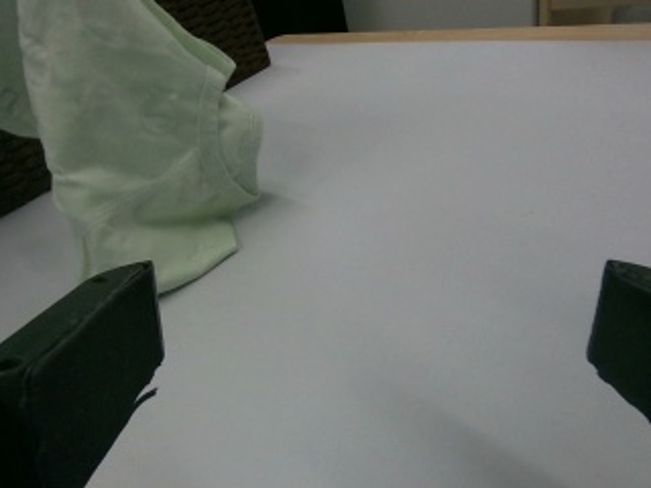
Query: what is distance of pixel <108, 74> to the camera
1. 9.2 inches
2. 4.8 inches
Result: 1.
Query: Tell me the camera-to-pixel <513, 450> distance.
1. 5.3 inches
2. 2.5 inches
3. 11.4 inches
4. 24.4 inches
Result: 1.
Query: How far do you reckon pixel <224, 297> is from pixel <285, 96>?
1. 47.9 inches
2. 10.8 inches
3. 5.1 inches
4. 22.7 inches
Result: 2.
